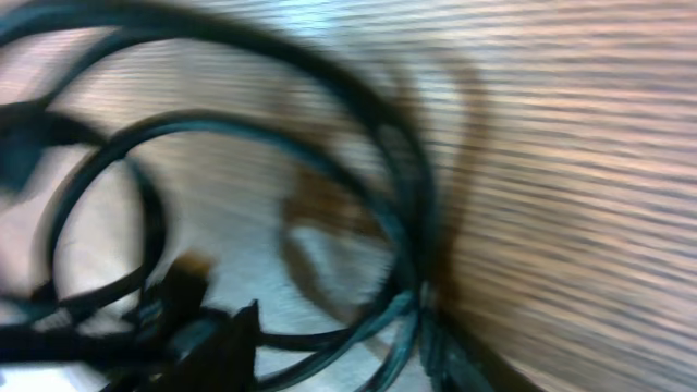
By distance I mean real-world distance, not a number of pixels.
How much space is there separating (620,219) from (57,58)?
0.884 ft

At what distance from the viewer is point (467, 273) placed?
0.300 ft

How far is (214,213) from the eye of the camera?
0.147m

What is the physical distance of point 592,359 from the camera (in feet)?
0.260

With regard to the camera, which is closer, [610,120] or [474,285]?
[610,120]

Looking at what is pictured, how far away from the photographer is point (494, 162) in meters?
0.083

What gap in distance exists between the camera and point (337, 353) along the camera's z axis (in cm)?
11.5

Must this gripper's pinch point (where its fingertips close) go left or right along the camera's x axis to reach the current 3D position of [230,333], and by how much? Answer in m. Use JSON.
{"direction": "left", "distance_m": 0.024}

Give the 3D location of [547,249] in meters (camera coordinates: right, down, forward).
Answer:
(0.046, 0.013, 0.080)

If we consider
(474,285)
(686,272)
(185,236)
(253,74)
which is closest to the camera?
(686,272)

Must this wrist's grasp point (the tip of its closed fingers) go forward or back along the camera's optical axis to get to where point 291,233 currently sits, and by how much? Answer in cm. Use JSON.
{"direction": "forward", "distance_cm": 3.0}

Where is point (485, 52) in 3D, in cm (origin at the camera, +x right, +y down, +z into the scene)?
(3.2, -3.2, 8.0)

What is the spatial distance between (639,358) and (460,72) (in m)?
0.074

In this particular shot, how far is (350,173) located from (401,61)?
34 millimetres

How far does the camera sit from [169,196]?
15.5 centimetres

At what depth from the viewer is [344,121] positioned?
0.104 m

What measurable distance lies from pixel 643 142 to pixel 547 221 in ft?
0.076

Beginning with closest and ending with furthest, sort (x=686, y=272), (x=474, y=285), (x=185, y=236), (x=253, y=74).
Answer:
(x=686, y=272), (x=474, y=285), (x=253, y=74), (x=185, y=236)

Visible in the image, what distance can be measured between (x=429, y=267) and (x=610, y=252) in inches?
1.61

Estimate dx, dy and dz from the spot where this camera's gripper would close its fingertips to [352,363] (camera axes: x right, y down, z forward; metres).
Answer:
(0.003, 0.021, 0.022)

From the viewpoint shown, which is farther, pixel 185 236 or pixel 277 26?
pixel 185 236

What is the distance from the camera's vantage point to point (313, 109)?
10.9 centimetres

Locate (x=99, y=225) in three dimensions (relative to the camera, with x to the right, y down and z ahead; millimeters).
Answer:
(-137, 17, 195)

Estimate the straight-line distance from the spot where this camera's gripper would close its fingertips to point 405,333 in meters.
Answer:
0.018

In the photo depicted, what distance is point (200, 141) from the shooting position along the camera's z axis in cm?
14.3

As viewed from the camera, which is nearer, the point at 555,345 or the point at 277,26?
the point at 555,345
